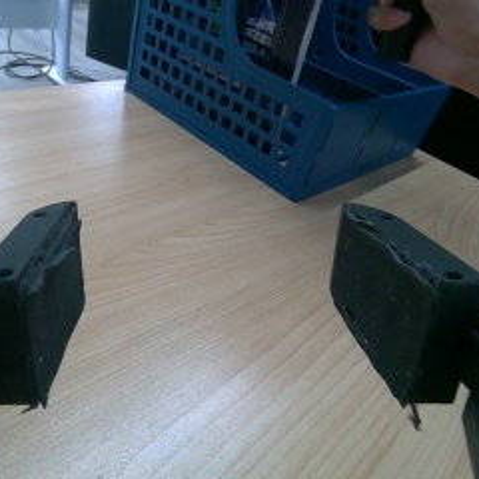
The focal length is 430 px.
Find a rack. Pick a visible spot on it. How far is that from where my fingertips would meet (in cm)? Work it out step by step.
Where the fingertips would meet: pixel (200, 220), depth ~ 10.8 cm
Rack: pixel (228, 108), depth ~ 40.5 cm
Ahead = object depth - fingertip depth = 40.5 - 10.8 = 29.7 cm
Right of the fingertips ~ 3.9 cm
Down from the fingertips ~ -11.8 cm
Total distance = sqrt(ahead**2 + right**2 + down**2) = sqrt(29.7**2 + 3.9**2 + (-11.8)**2) = 32.2 cm
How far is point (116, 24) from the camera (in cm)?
190.4
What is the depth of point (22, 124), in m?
0.390
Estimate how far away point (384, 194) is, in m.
0.429
